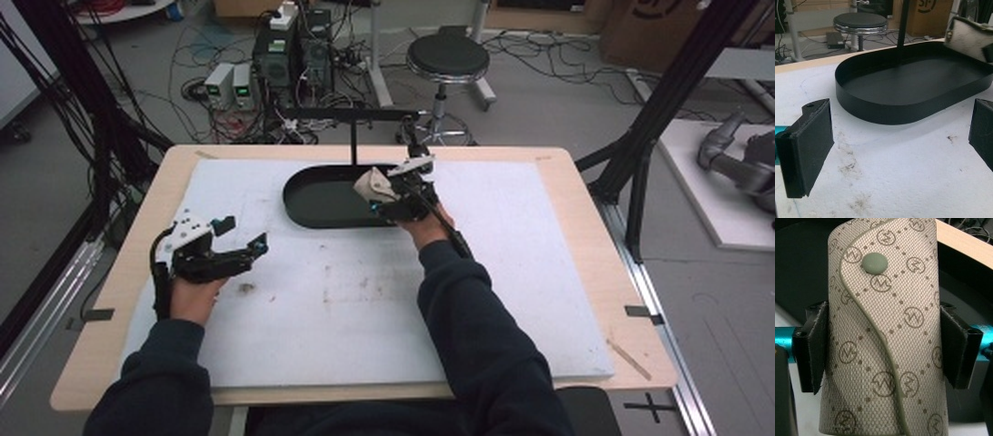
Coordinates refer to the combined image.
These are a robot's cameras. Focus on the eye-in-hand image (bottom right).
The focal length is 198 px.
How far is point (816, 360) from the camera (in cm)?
8.1
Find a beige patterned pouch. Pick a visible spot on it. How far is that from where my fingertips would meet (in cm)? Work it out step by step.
Where the fingertips would meet: pixel (878, 338), depth ≈ 11.2 cm
Beige patterned pouch: pixel (884, 332), depth ≈ 8.2 cm
Forward = object depth - fingertip depth = 8.2 - 11.2 = -3.0 cm
Right of the fingertips ≈ 0.0 cm
Down from the fingertips ≈ -0.4 cm
Distance = √(forward² + right² + down²) = √((-3.0)² + 0.0² + (-0.4)²) = 3.0 cm
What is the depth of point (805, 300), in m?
0.19
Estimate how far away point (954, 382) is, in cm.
8.1
